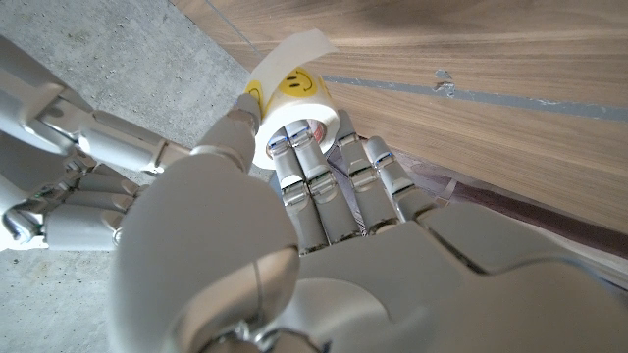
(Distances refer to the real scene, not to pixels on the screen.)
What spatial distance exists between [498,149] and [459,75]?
5.72 inches

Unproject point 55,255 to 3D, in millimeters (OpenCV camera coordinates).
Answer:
(-689, 182, 593)

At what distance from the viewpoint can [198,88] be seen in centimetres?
65.4

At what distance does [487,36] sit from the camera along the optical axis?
0.570ft

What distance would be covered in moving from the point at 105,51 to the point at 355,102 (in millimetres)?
593

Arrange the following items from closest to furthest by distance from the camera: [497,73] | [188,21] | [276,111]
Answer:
[276,111] < [497,73] < [188,21]

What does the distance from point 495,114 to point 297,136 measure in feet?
0.811

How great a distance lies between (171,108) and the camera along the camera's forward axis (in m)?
0.629

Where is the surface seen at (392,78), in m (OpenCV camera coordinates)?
(0.114, -0.129, 0.297)

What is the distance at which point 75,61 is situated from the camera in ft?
1.610

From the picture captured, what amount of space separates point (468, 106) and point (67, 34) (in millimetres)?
770

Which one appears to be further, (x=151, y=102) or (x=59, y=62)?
(x=151, y=102)

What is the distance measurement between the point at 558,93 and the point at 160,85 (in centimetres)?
76.2

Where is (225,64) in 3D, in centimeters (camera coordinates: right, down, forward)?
(-26.0, -33.6, 67.5)

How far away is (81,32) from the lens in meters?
0.483

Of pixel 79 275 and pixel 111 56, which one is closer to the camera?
pixel 111 56

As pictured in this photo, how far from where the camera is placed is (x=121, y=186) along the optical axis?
178mm

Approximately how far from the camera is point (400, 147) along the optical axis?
0.526 meters

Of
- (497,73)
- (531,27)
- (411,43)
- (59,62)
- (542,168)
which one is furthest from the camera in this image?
(59,62)

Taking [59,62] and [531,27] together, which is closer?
[531,27]

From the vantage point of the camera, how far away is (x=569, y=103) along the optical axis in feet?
0.606

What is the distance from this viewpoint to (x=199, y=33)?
61.2 centimetres

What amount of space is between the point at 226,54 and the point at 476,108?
2.203 ft
